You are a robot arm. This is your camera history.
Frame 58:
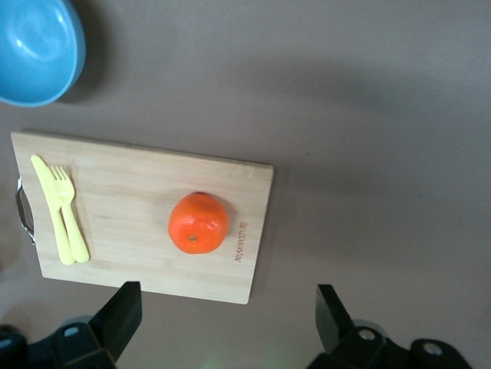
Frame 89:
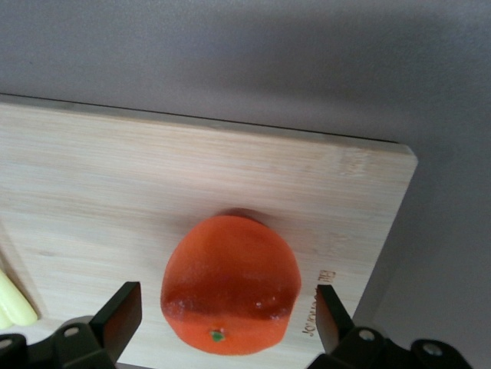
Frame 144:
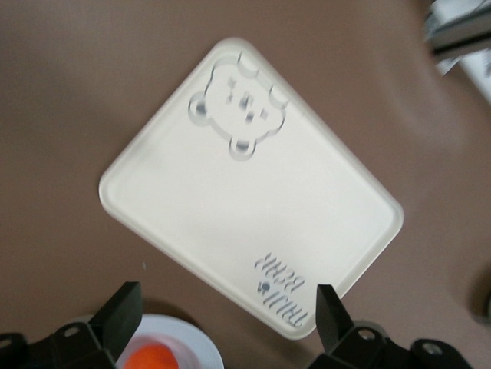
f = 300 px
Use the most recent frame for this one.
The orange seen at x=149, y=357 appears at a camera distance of 38.2 cm.
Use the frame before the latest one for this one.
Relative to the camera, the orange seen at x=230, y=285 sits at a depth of 13.4 cm.
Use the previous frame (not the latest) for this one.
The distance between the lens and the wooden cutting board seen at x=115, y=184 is 17.4 cm.
